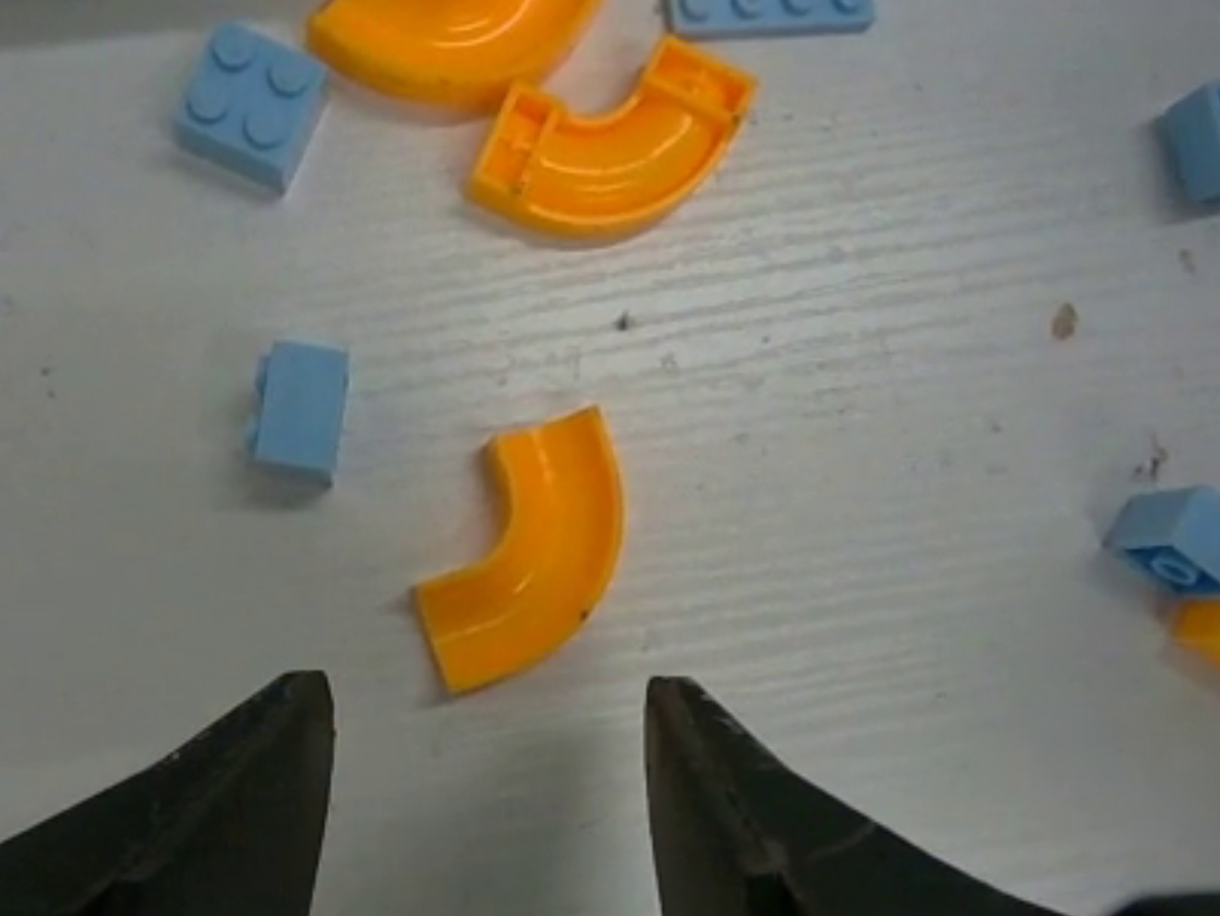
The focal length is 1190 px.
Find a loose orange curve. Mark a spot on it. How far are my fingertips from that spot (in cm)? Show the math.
Where the fingertips would meet: at (503, 701), depth ≈ 14.9 cm
Loose orange curve: at (526, 550), depth ≈ 16.3 cm
Ahead = object depth − fingertip depth = 16.3 − 14.9 = 1.4 cm
Right of the fingertips ≈ 0.3 cm
Down from the fingertips ≈ -1.9 cm
Straight-line distance = √(ahead² + right² + down²) = √(1.4² + 0.3² + (-1.9)²) = 2.4 cm
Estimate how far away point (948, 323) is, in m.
0.182
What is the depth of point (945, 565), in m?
0.180
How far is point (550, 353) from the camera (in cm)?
17.2
